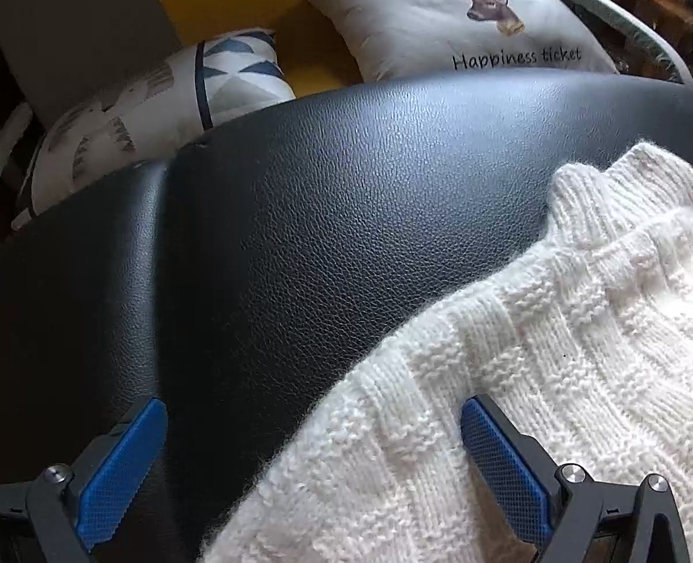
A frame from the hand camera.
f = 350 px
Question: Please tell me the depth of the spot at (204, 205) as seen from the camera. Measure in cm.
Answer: About 18.1 cm.

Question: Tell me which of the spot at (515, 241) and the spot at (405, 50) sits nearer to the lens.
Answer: The spot at (515, 241).

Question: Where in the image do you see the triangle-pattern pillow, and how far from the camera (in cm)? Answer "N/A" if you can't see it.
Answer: (153, 108), 38.6 cm

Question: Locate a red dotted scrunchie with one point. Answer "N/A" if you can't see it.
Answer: N/A

